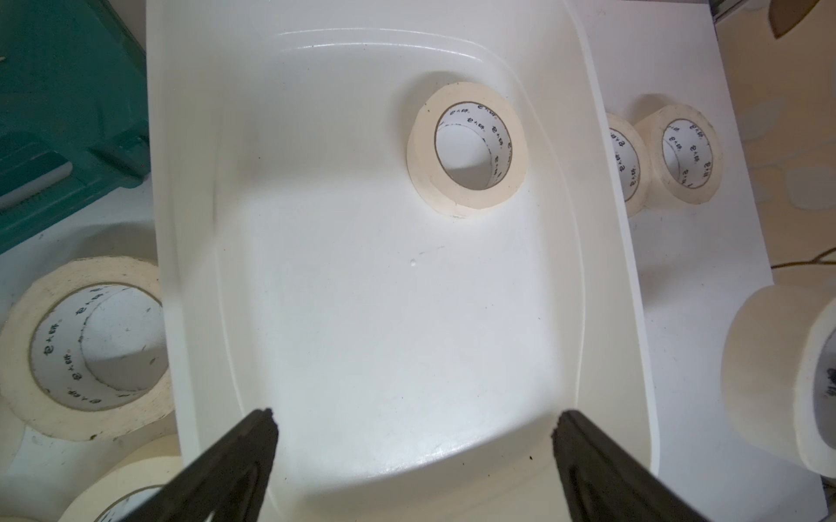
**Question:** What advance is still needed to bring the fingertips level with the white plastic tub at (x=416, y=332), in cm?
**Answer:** 16

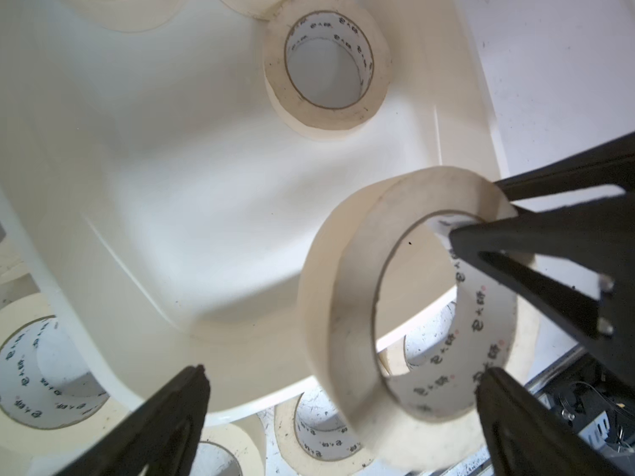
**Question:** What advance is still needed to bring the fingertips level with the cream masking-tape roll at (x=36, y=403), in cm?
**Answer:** 8

